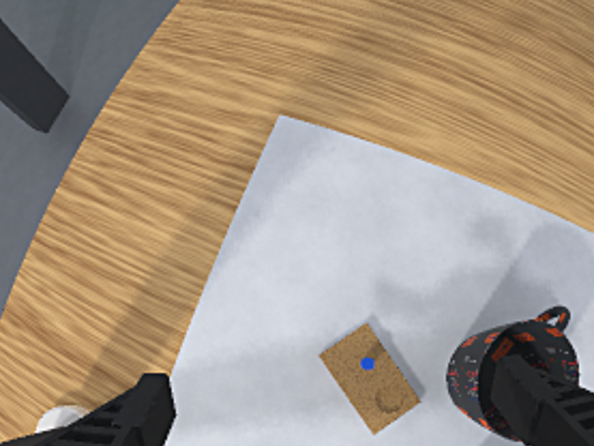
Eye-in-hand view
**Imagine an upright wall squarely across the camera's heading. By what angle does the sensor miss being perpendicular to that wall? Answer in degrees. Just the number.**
18

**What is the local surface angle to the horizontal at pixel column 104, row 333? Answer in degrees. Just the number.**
0

